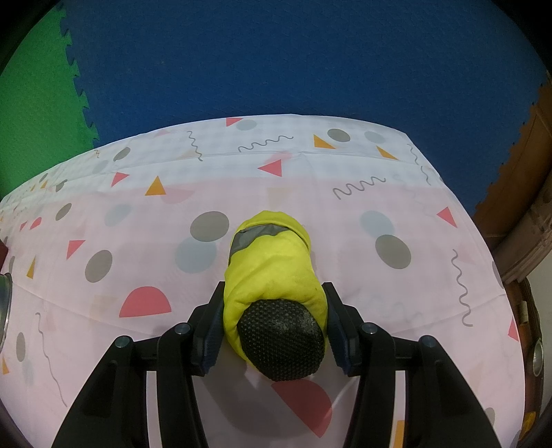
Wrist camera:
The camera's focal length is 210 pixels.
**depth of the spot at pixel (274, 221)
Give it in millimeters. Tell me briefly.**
The depth of the spot at pixel (274, 221) is 112 millimeters.

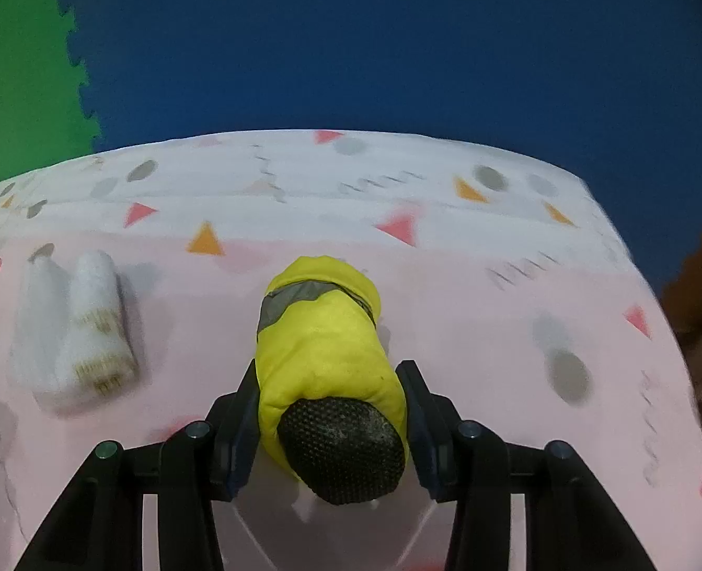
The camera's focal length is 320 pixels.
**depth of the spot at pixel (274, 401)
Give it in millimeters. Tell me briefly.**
The depth of the spot at pixel (274, 401) is 87 millimeters.

